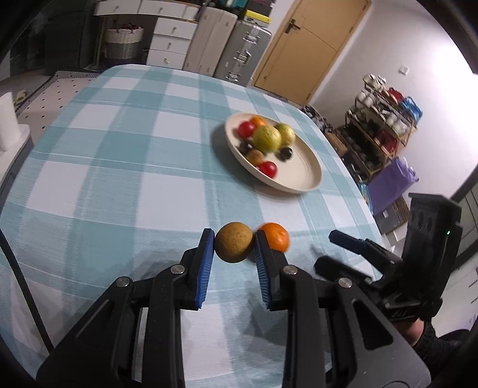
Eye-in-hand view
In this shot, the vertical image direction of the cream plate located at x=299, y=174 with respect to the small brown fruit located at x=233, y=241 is up.
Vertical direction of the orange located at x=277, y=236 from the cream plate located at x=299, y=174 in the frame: down
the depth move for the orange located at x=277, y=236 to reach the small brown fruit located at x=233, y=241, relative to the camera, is closer
